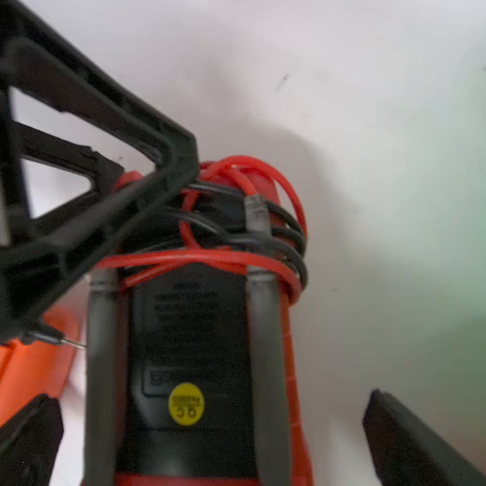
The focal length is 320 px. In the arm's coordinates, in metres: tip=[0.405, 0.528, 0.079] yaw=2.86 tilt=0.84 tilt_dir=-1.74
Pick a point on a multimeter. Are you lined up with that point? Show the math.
Multimeter: pixel (193, 339)
Where the gripper would land if lowered vertically: (213, 408)
Error right in the image ≈ -0.007 m
Error up in the image ≈ 0.019 m
Image right, in the arm's axes = (cos(yaw), sin(yaw)) = (cos(2.86), sin(2.86)) = (-0.961, 0.278)
Image up, in the arm's axes = (-sin(yaw), cos(yaw)) = (-0.278, -0.961)
Move = error right × image right + error up × image up = -0.007 × (-0.961, 0.278) + 0.019 × (-0.278, -0.961) = (0.001, -0.020) m
New position = tip + move = (0.405, 0.528) + (0.001, -0.020) = (0.406, 0.508) m
Distance to move = √(0.001² + (-0.020)²) = 0.02002 m
Lined up (within 0.02 m)? 0.02002 ≥ 0.02, so no
